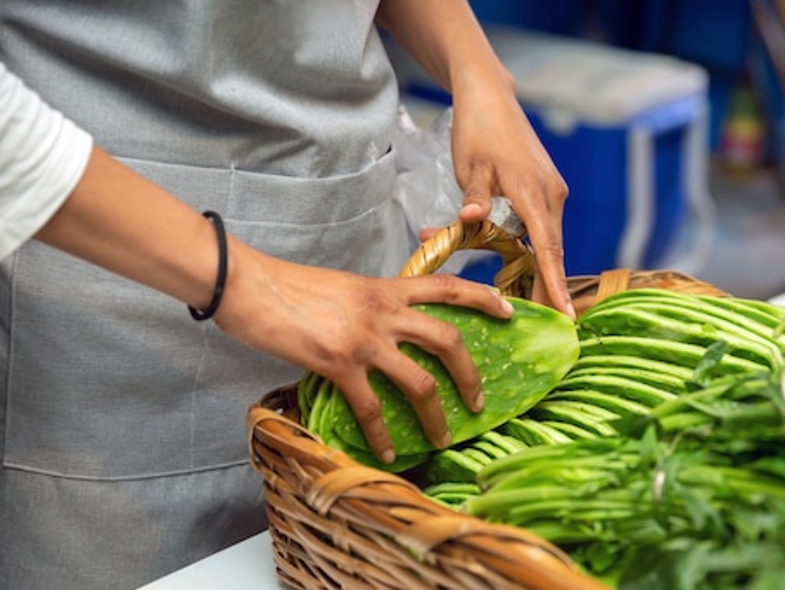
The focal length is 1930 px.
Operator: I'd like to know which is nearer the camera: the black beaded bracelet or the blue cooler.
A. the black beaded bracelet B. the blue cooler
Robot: A. the black beaded bracelet
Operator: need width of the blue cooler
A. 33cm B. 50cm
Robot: B. 50cm
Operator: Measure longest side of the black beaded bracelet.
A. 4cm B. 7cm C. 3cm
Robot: B. 7cm
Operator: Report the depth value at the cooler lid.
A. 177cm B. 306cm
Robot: B. 306cm
